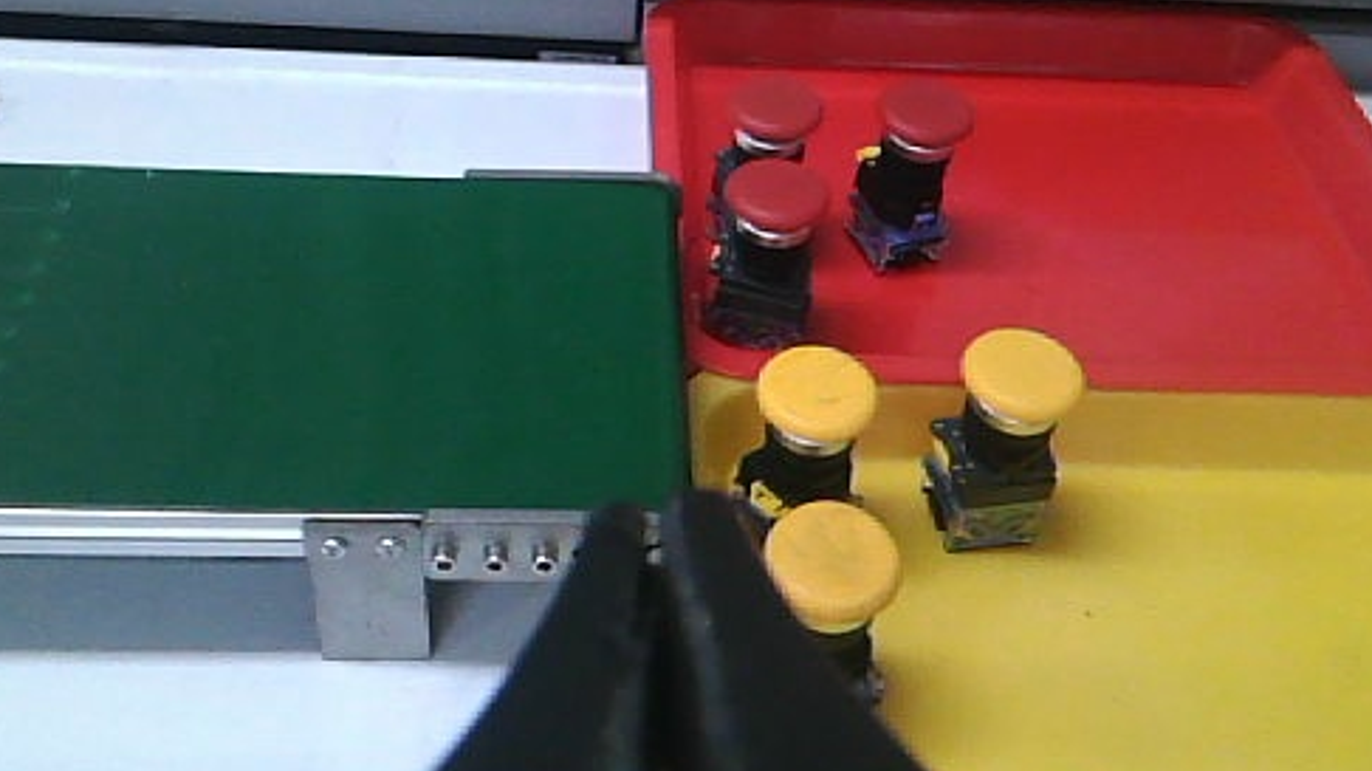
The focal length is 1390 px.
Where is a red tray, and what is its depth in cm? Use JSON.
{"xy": [1178, 201], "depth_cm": 62.1}
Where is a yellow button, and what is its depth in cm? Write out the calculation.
Pixel: (834, 557)
Edge pixels: (800, 505), (868, 619)
Apparent size = sqrt((868 - 800)**2 + (619 - 505)**2) = 133 px
Real size ~ 3.6 cm
Depth = focal length * real size / apparent size = 1390 * 3.6 / 133 = 37.6 cm
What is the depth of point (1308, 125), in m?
0.64
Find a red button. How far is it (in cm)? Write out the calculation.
Pixel: (777, 196)
Edge pixels: (724, 196), (825, 196)
Apparent size = 825 - 724 = 101 px
Real size ~ 3.6 cm
Depth = focal length * real size / apparent size = 1390 * 3.6 / 101 = 49.5 cm
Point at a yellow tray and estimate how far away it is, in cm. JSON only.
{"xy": [1260, 696], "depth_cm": 43.9}
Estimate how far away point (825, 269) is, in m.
0.57
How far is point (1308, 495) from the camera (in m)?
0.50
